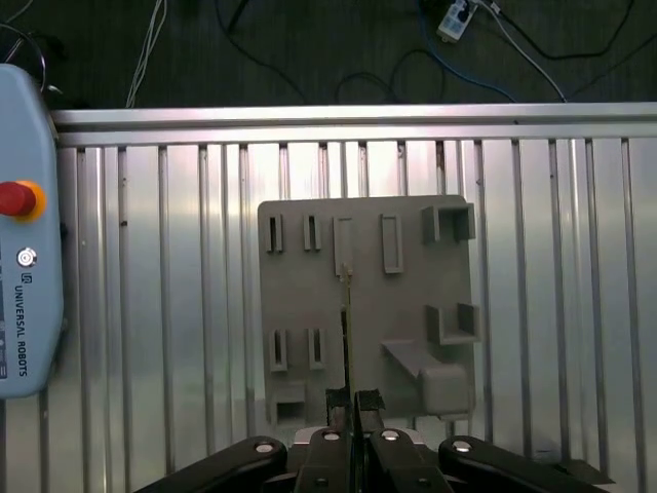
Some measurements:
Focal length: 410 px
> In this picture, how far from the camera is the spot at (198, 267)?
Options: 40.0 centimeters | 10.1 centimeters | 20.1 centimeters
40.0 centimeters
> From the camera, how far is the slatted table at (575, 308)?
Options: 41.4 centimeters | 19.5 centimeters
41.4 centimeters
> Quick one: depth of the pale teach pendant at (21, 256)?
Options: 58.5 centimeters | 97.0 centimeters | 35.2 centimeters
35.2 centimeters
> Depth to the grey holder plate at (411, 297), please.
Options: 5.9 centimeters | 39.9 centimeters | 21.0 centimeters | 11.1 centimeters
39.9 centimeters
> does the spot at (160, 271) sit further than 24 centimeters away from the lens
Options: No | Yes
Yes
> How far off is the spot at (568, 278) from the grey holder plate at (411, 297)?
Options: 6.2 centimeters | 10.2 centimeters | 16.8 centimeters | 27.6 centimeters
16.8 centimeters
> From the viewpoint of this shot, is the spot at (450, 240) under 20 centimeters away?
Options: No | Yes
No
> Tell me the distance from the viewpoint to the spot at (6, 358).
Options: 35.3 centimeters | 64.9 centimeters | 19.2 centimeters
35.3 centimeters
